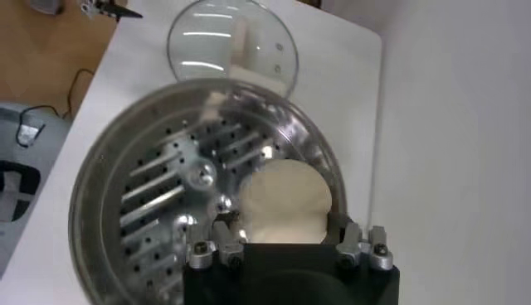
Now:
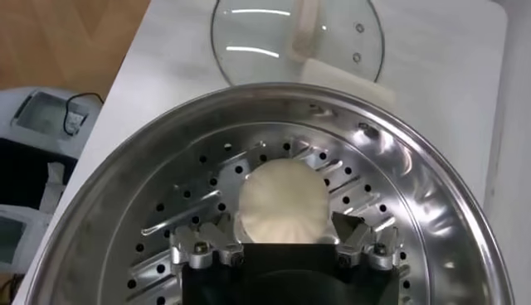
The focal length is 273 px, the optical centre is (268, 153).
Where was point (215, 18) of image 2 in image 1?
[170, 39]
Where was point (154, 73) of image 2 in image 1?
[123, 80]
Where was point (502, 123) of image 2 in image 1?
[382, 112]
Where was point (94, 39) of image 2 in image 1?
[44, 55]
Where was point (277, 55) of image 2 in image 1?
[222, 69]
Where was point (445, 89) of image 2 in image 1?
[342, 89]
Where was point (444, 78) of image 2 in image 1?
[341, 82]
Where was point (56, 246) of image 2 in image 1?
[84, 168]
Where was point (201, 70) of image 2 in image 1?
[160, 78]
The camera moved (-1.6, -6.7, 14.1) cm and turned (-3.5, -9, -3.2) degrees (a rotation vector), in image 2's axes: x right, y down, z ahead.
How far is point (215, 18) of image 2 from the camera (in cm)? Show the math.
In image 1: (170, 39)
Lens distortion: small
Corrected for the turn = (170, 39) rotated by (3.5, 9, 3.2) degrees = (221, 20)
Shift in x = 221 - 215 = 6 px, too small to triangulate
Estimated depth ≈ 43.3 cm
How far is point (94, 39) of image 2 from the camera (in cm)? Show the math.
In image 1: (44, 55)
Lens distortion: small
Corrected for the turn = (44, 55) rotated by (3.5, 9, 3.2) degrees = (109, 37)
Shift in x = 109 - 94 = 15 px
Pixels from centre = 109 - 268 = -159 px
Depth = (focal length · move right - pixels from centre · move ahead) / shift = (273 · (-1.6) - (-159) · 14.1) / 15 = (-436.8 - (-2241.9)) / 15 = 1805.1 / 15 = 120.3 cm
